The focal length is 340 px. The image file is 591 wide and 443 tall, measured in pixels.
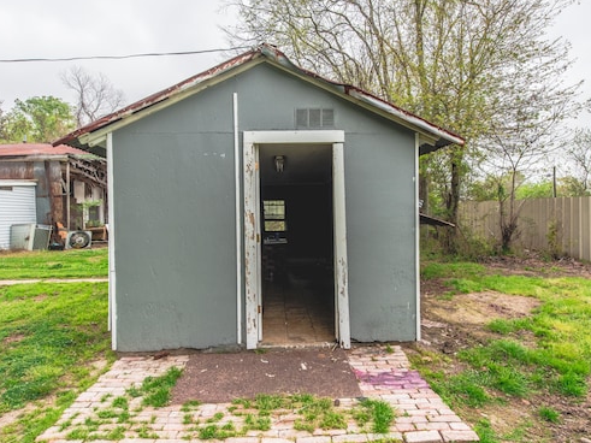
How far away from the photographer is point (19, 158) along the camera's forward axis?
14.1 m

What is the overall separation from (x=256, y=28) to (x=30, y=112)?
97.7ft

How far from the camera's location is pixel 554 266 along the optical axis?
810 centimetres

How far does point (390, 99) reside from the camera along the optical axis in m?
8.19

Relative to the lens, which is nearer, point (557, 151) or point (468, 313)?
point (468, 313)

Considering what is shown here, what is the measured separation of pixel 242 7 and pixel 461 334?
9.11 m

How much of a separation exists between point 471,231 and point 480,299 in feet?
14.8

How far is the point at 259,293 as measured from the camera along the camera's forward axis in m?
3.93

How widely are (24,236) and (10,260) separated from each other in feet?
9.52

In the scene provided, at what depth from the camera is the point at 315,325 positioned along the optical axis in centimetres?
465

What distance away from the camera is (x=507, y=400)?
9.52 ft

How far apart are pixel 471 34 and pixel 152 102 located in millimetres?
7470

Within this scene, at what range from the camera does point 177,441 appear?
2.31 meters

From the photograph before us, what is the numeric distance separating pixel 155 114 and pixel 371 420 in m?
3.66

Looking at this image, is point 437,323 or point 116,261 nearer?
point 116,261

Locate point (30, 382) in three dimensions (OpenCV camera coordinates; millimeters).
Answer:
(-2504, 1521, 3237)

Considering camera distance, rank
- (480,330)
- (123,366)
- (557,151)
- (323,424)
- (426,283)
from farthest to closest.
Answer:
1. (557,151)
2. (426,283)
3. (480,330)
4. (123,366)
5. (323,424)

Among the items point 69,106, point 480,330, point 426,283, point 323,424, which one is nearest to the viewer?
point 323,424

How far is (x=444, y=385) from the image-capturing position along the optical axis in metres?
3.09

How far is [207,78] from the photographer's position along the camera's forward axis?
12.3 feet

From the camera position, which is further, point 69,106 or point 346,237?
point 69,106

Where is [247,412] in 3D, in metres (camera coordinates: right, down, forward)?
(-0.38, 1.49, 2.68)

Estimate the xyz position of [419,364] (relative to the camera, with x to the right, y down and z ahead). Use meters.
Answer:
(1.28, 1.48, 3.56)
